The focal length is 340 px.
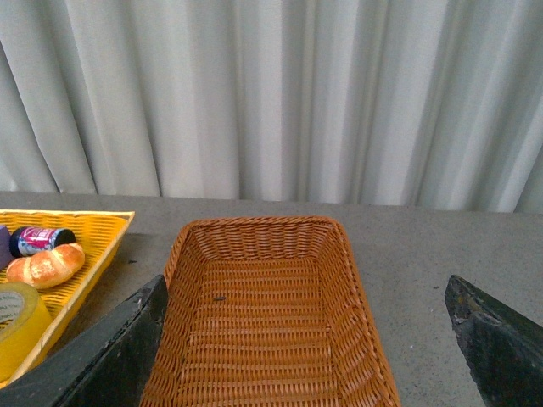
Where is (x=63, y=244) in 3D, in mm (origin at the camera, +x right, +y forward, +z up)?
(-310, 498, -55)

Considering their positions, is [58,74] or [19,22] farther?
[58,74]

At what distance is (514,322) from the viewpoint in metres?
0.077

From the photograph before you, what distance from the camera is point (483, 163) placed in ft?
2.174

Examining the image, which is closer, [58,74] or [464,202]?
[58,74]

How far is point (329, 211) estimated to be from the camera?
2.273 feet

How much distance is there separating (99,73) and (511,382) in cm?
67.7

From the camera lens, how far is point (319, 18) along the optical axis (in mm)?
569

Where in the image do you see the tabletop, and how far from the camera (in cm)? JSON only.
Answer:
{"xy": [424, 246], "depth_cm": 58.6}

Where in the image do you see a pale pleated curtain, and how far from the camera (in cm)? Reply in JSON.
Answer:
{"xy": [298, 94], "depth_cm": 63.7}

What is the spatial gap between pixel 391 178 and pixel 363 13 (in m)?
0.311

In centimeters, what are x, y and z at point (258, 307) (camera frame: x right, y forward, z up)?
(-1.8, 44.5, -13.1)

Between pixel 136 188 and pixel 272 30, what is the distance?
0.429 metres

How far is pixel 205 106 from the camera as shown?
62.0cm

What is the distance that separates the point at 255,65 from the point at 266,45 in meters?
0.041

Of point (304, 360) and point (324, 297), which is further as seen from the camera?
point (324, 297)

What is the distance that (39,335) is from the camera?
0.368m

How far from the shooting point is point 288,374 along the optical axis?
0.364 m

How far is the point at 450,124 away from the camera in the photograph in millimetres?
642
